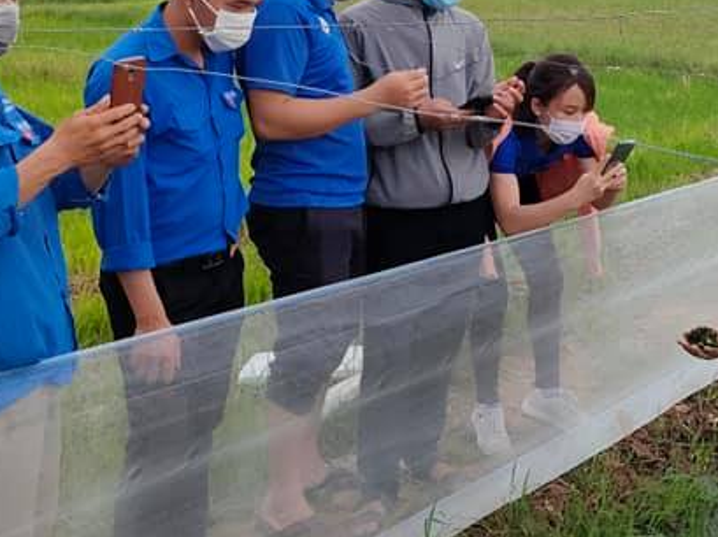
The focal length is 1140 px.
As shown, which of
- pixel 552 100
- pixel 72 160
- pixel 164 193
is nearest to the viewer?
pixel 72 160

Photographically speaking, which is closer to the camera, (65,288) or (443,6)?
(65,288)

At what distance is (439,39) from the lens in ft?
10.3

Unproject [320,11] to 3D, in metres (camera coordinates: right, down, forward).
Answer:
(-0.10, -0.65, 2.87)

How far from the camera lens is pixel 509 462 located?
3204mm

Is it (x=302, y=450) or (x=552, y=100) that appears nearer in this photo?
(x=302, y=450)

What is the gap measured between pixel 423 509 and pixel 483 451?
0.82 feet

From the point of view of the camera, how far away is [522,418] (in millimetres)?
3315

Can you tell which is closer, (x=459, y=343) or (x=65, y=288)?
(x=65, y=288)

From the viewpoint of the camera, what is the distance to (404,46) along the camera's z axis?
3131 millimetres

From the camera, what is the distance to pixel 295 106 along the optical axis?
2792mm

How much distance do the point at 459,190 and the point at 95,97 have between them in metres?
1.07

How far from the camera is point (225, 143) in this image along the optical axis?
271 cm

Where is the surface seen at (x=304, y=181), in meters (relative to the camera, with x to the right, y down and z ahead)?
(-0.14, -0.22, 2.93)

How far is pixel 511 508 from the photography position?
129 inches

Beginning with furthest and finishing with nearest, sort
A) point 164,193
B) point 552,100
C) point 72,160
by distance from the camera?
point 552,100
point 164,193
point 72,160

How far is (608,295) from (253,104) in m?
1.30

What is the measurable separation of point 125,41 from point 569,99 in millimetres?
1337

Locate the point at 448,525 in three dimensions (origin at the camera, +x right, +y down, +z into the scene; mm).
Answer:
(241, 666, 3067)

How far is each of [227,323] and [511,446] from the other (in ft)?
3.60

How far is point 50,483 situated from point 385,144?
1.28 meters

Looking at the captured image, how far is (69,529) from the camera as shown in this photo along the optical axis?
92.1 inches

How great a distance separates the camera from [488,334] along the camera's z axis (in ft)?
10.3
